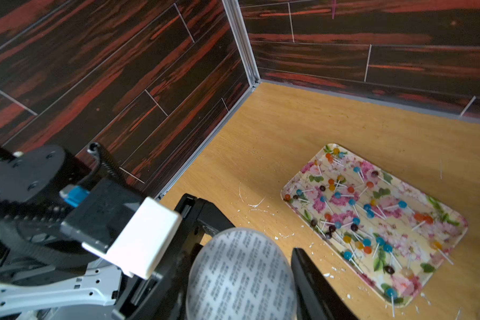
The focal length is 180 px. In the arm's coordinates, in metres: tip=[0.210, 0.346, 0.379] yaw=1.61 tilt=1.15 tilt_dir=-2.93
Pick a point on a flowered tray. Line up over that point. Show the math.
Flowered tray: at (404, 275)
Spot straight below the gripper: (237, 260)
Error right in the picture ≈ 0.186 m
Error up in the picture ≈ 0.027 m, ignoring height (the point only appears below the landing spot because of the viewpoint)
Picture right, in the arm's axes = (cos(yaw), sin(yaw)) = (cos(1.61), sin(1.61)) = (-0.039, 0.999)
Picture up, in the arm's axes = (-sin(yaw), cos(yaw)) = (-0.999, -0.039)
Move = error right × picture right + error up × picture up = 0.186 × (-0.039, 0.999) + 0.027 × (-0.999, -0.039) = (-0.034, 0.185) m
New position = tip + move = (0.210, 0.346) + (-0.034, 0.185) = (0.176, 0.531) m
Length of the move = √((-0.034)² + 0.185²) = 0.188 m
Already lined up (within 0.02 m)? 0.188 ≥ 0.02, so no
